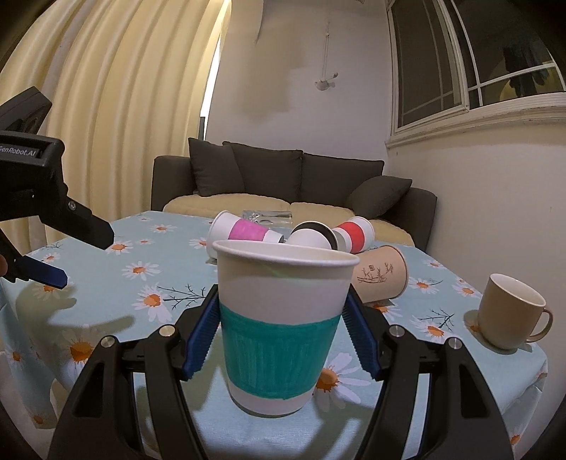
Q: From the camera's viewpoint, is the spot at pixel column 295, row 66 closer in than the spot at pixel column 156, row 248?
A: no
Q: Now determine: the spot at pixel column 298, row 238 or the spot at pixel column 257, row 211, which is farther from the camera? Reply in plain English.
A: Seen from the camera, of the spot at pixel column 298, row 238 and the spot at pixel column 257, row 211 the further one is the spot at pixel column 257, row 211.
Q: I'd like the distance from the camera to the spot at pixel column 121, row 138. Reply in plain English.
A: Along the camera's viewing axis, the spot at pixel column 121, row 138 is 75.7 cm out.
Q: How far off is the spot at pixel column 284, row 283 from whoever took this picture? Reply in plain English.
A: From the lens, the spot at pixel column 284, row 283 is about 7.7 cm away.
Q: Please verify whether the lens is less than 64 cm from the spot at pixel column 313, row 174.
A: no
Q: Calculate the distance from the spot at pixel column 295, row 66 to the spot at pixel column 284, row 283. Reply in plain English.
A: Measured in 3D, the distance from the spot at pixel column 295, row 66 to the spot at pixel column 284, row 283 is 177.3 cm.
